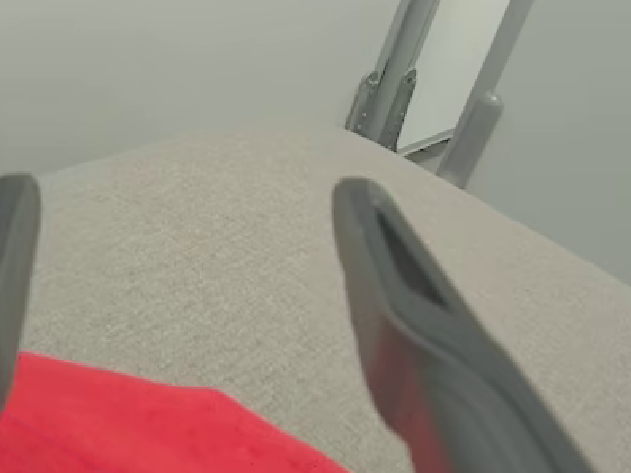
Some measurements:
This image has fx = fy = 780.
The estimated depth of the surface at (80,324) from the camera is 35.0 cm.
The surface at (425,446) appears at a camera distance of 8.1 cm.
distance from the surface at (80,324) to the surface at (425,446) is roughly 29.4 cm
